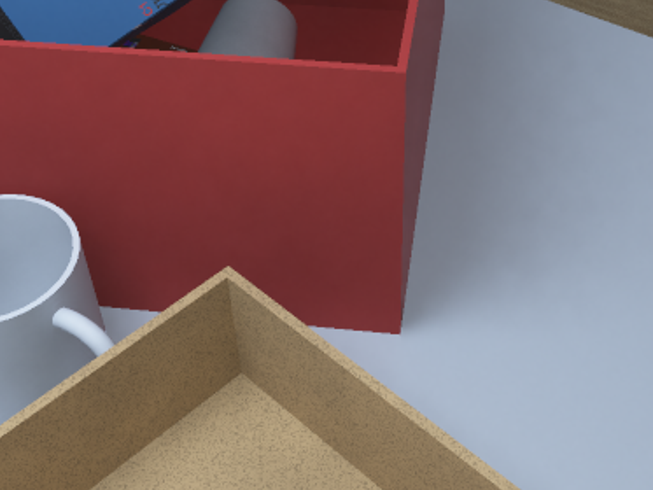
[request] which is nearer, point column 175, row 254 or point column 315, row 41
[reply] point column 175, row 254
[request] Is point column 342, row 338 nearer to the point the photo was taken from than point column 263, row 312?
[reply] no
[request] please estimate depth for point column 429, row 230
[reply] 62.0 centimeters
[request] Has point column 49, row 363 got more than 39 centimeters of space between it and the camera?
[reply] yes
